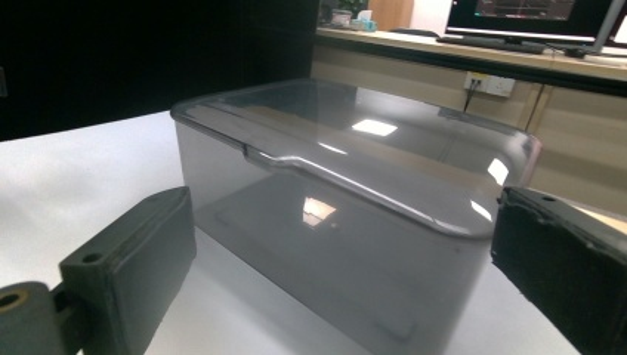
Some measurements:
how far away is the surface at (286, 335) from the box at (348, 206)
(A) 0.134 meters
(B) 0.191 meters
(C) 0.094 meters
(D) 0.272 meters
-> C
Estimate how far from the lens the box at (348, 206) is.
(A) 0.082 meters
(B) 0.306 meters
(C) 0.159 meters
-> C
Of the surface at (475, 49) and the surface at (166, 265), which has the smaller depth?
(A) the surface at (166, 265)
(B) the surface at (475, 49)
-> A
